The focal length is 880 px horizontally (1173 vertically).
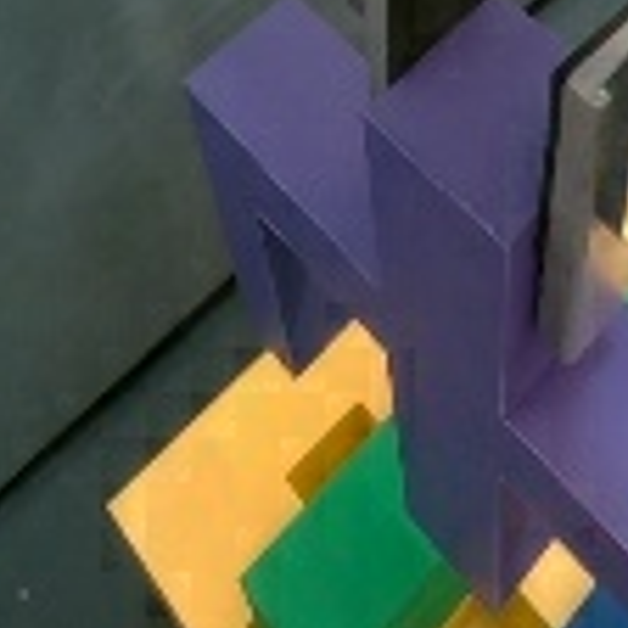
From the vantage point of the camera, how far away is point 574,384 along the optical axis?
150mm

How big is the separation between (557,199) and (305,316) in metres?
0.119

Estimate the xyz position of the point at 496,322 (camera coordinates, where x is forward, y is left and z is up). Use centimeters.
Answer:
(13.4, -2.8, -0.1)

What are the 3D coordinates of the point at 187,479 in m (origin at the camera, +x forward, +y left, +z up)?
(0.300, 0.041, -0.042)

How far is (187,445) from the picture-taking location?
30.6 centimetres

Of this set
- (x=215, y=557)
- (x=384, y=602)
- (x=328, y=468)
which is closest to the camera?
(x=384, y=602)

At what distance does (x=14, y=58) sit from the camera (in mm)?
368

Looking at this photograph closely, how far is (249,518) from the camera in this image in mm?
289

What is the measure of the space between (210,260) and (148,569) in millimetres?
135

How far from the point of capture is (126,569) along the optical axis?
34.9 centimetres

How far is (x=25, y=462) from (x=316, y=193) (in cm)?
23.3

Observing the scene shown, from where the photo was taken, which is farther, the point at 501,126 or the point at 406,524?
the point at 406,524

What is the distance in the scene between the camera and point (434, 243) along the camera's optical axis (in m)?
0.139

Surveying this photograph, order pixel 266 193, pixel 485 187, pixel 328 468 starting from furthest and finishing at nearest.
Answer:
pixel 328 468
pixel 266 193
pixel 485 187

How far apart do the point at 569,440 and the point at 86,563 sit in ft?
0.829

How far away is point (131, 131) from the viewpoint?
383mm

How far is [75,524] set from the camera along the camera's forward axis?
36.3 centimetres

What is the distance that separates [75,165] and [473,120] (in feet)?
0.885

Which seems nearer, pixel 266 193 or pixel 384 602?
pixel 266 193

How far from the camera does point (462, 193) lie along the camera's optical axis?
0.128 m

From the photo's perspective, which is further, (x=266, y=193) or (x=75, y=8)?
(x=75, y=8)

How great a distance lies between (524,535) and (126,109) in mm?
251

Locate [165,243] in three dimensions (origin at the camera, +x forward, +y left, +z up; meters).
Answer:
(0.389, 0.062, 0.022)
